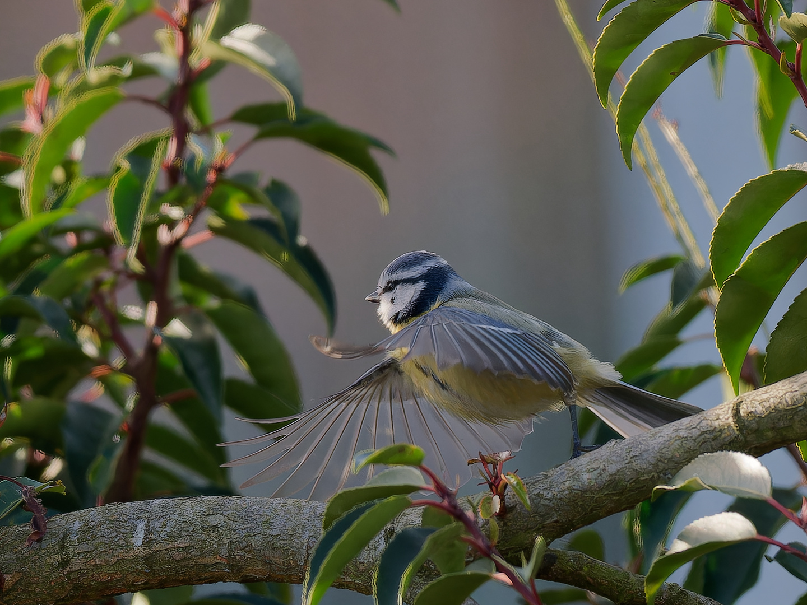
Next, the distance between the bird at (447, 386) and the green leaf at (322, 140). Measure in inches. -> Taking depth into account, the bird at (447, 386) and the green leaf at (322, 140) are 3.9in apart.
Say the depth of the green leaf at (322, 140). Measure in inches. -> Looking through the camera, the green leaf at (322, 140) is about 14.9in away.
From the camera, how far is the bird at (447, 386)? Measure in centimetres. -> The bird at (447, 386) sits 33.4cm from the camera.
